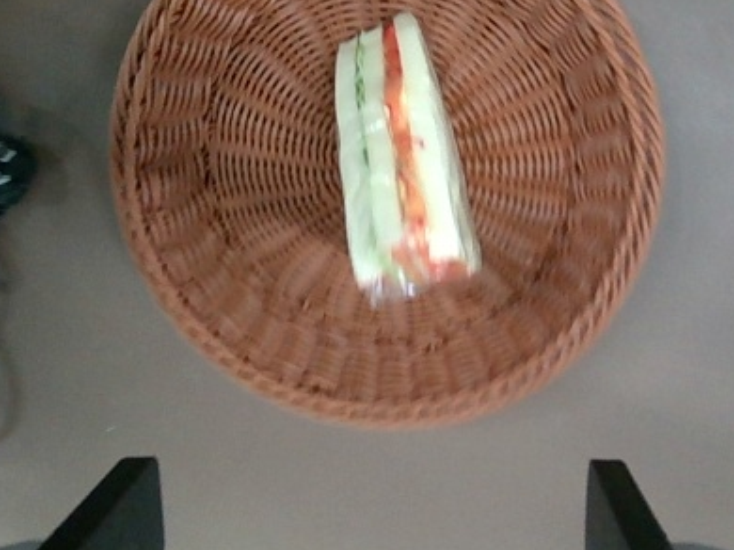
> Estimate, in the real 3D scene, the distance from the sandwich located at (401,162) to pixel (446,494). Answer in m. No need to be exact.
Approximately 0.26 meters.
> The sandwich located at (401,162) is how far from the camera (m)? No need to be exact.
Approximately 0.33 meters.
> Give me the range from the camera to pixel (183,505). Answer in m. No need to be exact.
Approximately 0.52 meters.
> Depth to pixel (446,494), please. Answer in m. No need to be exact.
Approximately 0.50 meters.
> Distance from pixel (183,505) to pixel (462,140) (m)? No need to be exact.
Approximately 0.32 meters.
